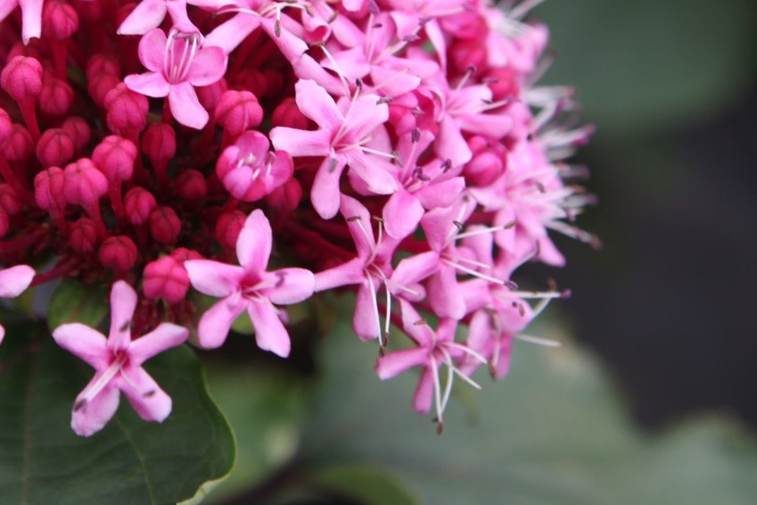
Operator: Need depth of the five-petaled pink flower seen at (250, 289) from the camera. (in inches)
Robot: 8.5
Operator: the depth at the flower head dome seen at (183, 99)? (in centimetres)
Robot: 22.2
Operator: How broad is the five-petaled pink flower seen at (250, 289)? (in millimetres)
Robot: 17
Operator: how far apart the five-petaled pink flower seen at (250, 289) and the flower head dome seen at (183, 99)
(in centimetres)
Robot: 2.5
